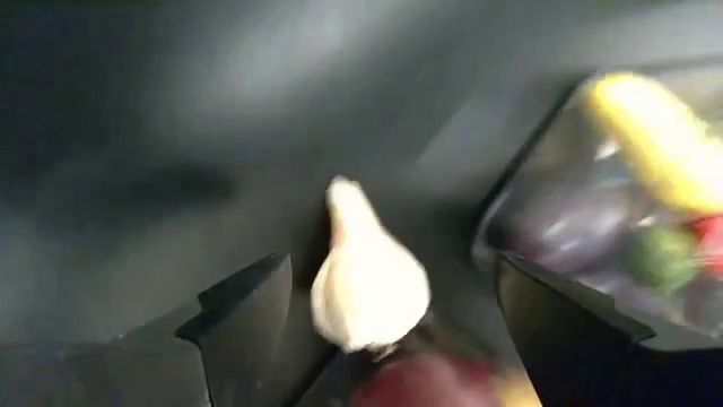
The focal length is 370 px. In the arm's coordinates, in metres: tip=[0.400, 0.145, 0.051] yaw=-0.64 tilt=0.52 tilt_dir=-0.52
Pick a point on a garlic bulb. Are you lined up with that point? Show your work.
Garlic bulb: pixel (369, 288)
Going straight down, the gripper lands at: (334, 226)
Offset right in the image: about 0.008 m
Offset up in the image: about -0.022 m
Image right, in the arm's axes = (cos(yaw), sin(yaw)) = (cos(-0.64), sin(-0.64)) = (0.802, -0.597)
Image up, in the arm's axes = (-sin(yaw), cos(yaw)) = (0.597, 0.802)
Move = offset right * image right + offset up * image up = 0.008 * (0.802, -0.597) + (-0.022) * (0.597, 0.802) = (-0.007, -0.022) m
Goal = tip + move = (0.400, 0.145) + (-0.007, -0.022) = (0.393, 0.123) m
Length of the move = sqrt((-0.007)^2 + (-0.022)^2) = 0.023 m
Lined up (within 0.02 m)? 0.023 >= 0.02, so no
